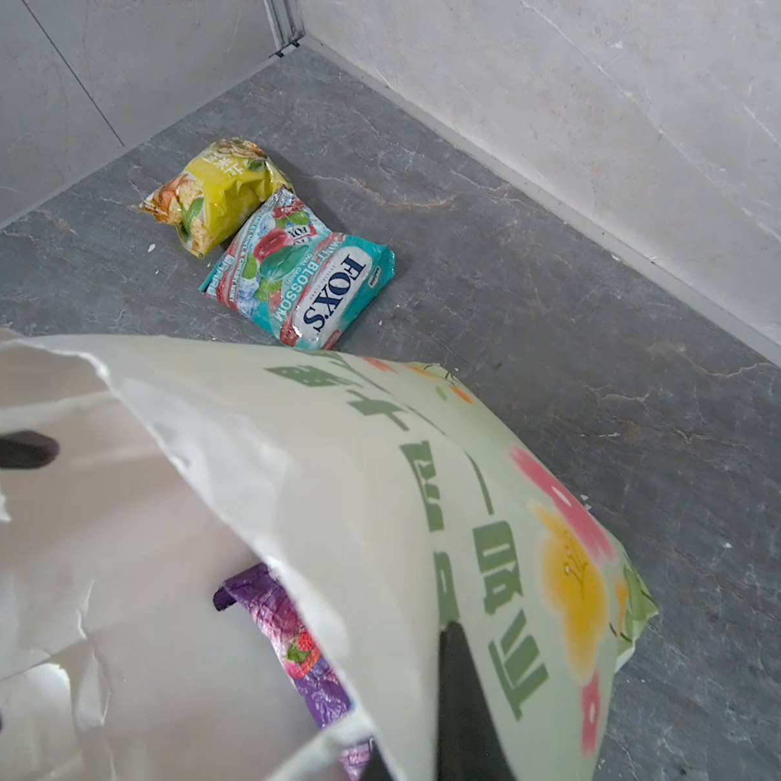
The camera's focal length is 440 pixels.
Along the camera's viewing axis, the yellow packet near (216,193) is 41.7 cm out.
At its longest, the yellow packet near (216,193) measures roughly 11.1 cm.
